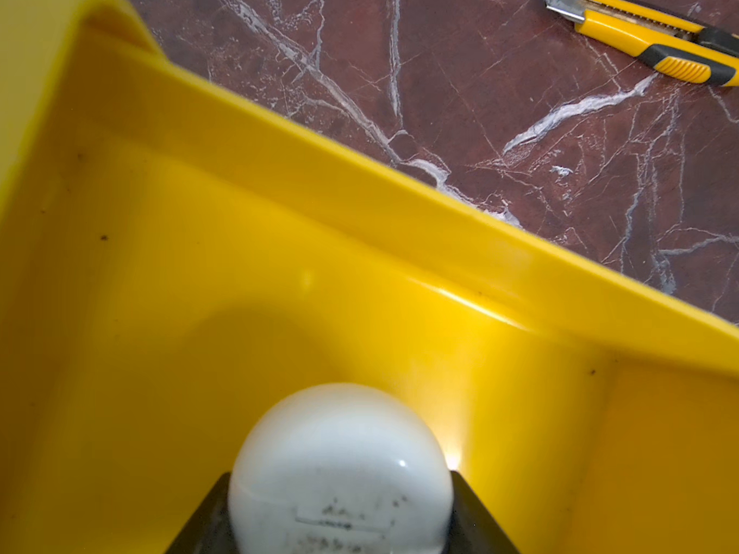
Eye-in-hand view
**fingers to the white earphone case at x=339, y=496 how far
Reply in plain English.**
2.6cm away.

